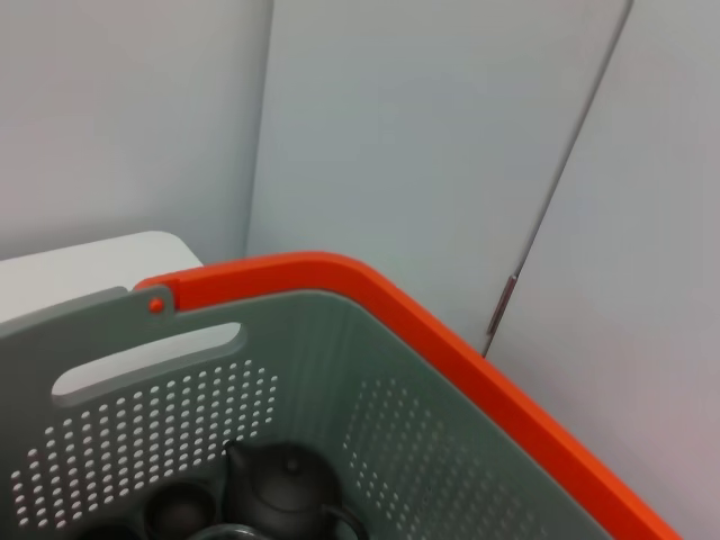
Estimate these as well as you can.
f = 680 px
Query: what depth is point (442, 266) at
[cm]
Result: approx. 51.3cm
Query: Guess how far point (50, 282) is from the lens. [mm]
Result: approx. 640mm
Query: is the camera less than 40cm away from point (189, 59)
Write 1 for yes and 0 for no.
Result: 0
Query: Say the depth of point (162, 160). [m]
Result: approx. 0.693m
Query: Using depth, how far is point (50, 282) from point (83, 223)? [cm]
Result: approx. 7.6cm
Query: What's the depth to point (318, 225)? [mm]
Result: approx. 660mm
